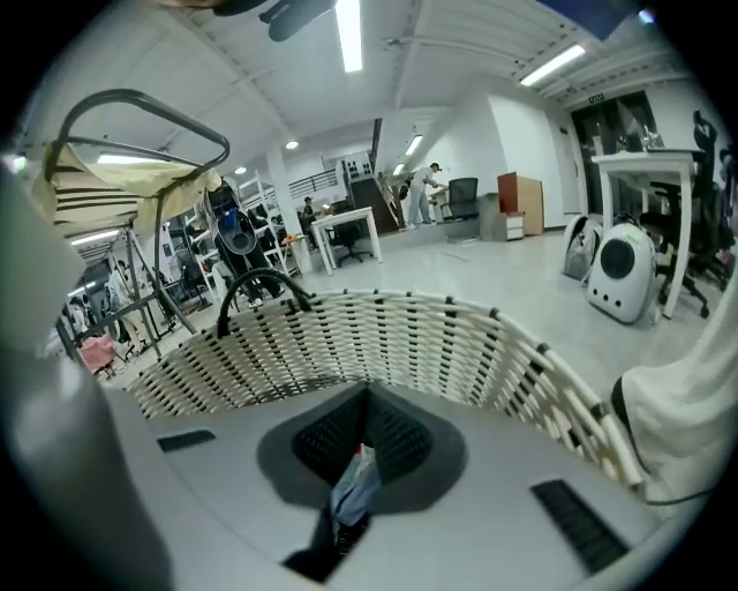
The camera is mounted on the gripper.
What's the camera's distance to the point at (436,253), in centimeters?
Approx. 221.9cm
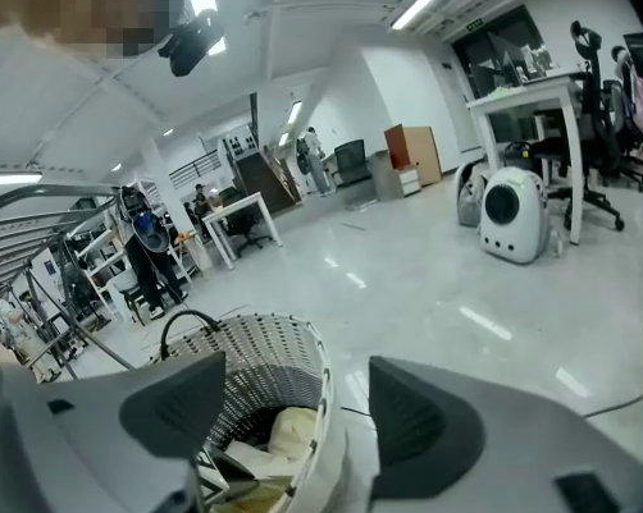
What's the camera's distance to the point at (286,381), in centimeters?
Approx. 38.2cm
